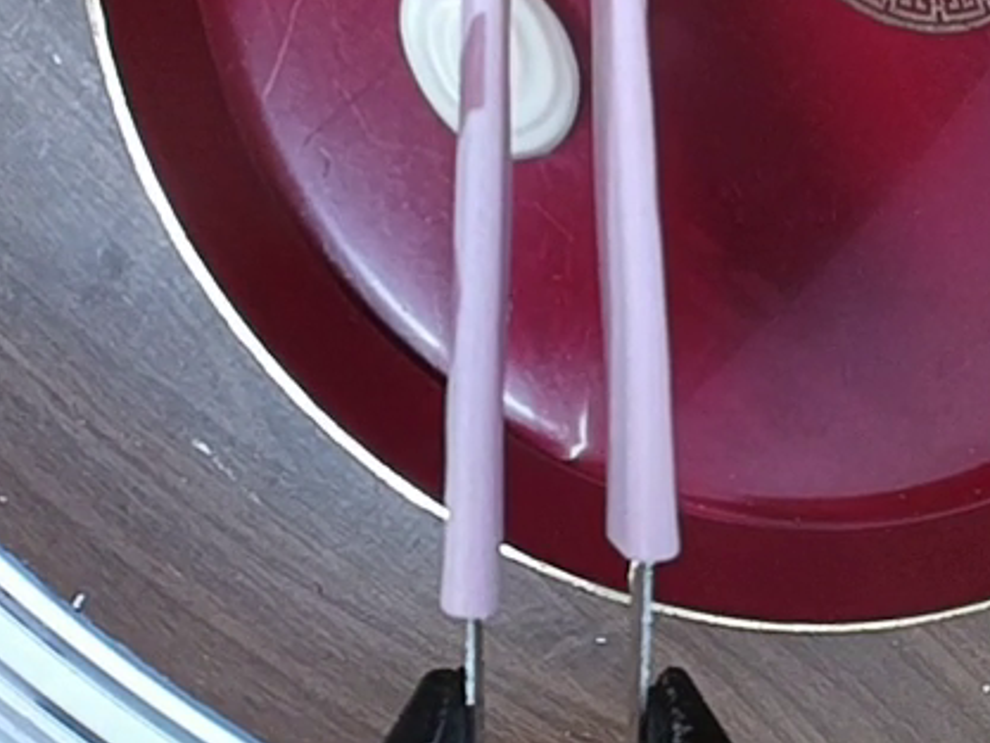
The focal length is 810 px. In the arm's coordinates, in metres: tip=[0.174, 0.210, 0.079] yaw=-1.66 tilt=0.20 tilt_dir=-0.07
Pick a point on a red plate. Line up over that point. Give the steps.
Red plate: at (972, 5)
Spot straight below the gripper: (555, 494)
Gap right in the image ≈ 0.082 m
Gap up in the image ≈ 0.093 m
Image right, in the arm's axes = (cos(yaw), sin(yaw)) = (cos(-1.66), sin(-1.66)) = (-0.089, -0.996)
Image up, in the arm's axes = (-sin(yaw), cos(yaw)) = (0.996, -0.089)
Move = gap right × image right + gap up × image up = 0.082 × (-0.089, -0.996) + 0.093 × (0.996, -0.089) = (0.085, -0.090) m
Target = tip + move = (0.174, 0.210) + (0.085, -0.090) = (0.259, 0.120) m
Distance to move = √(0.085² + (-0.090)²) = 0.124 m
Lined up before moving (within 0.02 m)? 0.124 ≥ 0.02, so no
